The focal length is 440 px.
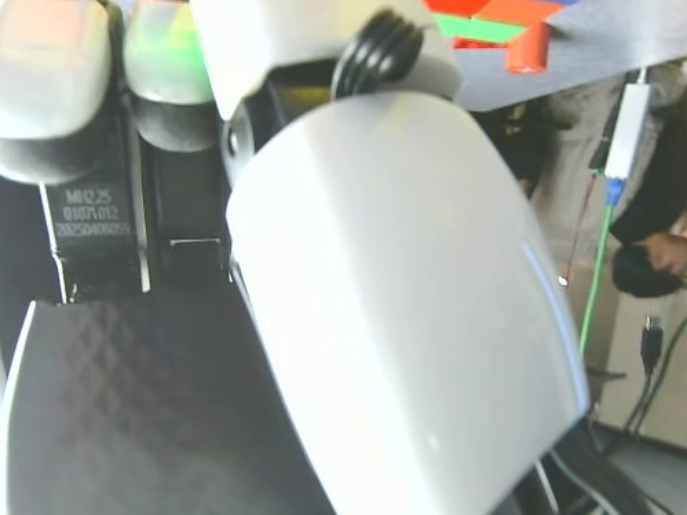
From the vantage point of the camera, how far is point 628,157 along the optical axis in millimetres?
391

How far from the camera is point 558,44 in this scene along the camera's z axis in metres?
0.34

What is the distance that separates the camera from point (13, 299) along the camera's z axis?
41.4 cm

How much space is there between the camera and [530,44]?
30.3 centimetres

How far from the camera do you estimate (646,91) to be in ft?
1.24

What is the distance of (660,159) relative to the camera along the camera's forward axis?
126.2 cm

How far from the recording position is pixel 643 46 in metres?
0.32

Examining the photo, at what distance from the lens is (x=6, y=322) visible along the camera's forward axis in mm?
406

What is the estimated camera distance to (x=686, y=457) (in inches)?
16.21

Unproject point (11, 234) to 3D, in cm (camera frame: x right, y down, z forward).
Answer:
(-31.3, -2.1, 41.2)
